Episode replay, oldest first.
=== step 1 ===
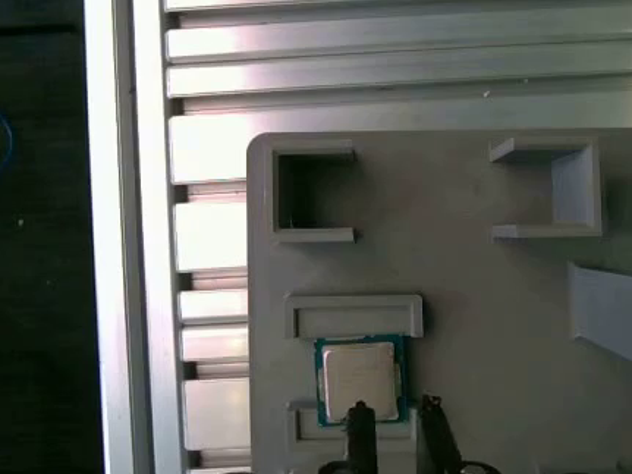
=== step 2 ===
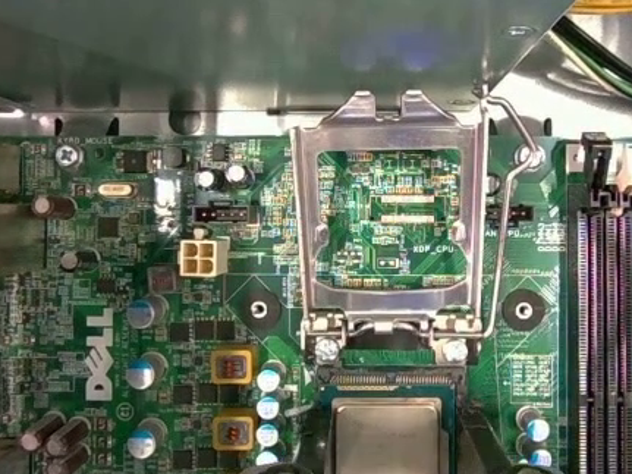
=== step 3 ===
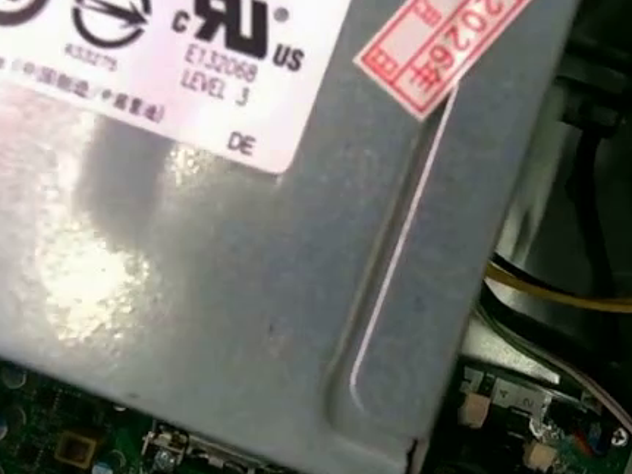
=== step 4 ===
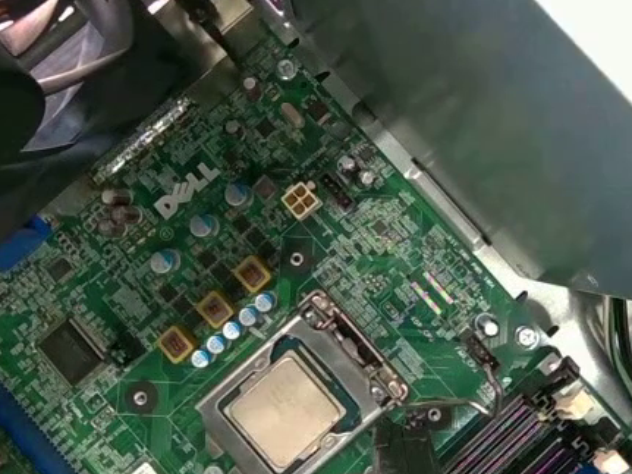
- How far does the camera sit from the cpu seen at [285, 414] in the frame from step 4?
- 21 cm or so.
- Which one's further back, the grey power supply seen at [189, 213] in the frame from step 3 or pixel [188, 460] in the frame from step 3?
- Pixel [188, 460] in the frame from step 3 is the farther one.
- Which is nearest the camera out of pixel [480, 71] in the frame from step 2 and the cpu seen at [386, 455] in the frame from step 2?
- Looks like pixel [480, 71] in the frame from step 2.
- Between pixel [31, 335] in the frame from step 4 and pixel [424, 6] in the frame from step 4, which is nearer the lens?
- Pixel [424, 6] in the frame from step 4 is nearer.
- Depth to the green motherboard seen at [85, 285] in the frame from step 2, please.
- The depth is 17 cm.
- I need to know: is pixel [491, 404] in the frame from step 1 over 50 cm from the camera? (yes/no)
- No
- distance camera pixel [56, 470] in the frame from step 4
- 21 cm, roughly.
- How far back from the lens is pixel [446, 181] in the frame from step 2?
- Depth: 16 cm.
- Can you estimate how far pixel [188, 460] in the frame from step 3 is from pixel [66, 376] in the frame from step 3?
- I'd say 15 cm.
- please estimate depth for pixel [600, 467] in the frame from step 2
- It's 16 cm away.
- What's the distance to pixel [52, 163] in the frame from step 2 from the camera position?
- About 17 cm.
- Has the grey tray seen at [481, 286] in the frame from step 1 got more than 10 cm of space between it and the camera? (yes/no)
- Yes
